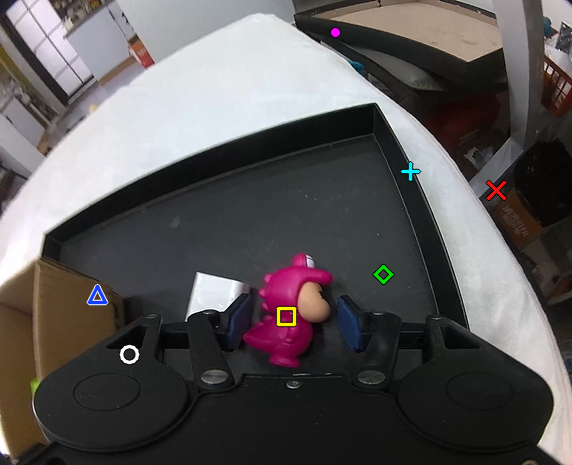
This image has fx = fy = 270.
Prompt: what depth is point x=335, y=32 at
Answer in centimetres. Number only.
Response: 33.7

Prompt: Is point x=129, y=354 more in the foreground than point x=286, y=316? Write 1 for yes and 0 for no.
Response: 1

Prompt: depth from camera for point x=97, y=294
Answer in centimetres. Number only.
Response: 16.7

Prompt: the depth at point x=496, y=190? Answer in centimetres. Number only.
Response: 45.7

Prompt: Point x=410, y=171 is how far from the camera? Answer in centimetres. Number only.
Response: 15.9

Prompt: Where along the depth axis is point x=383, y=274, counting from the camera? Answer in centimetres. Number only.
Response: 17.1

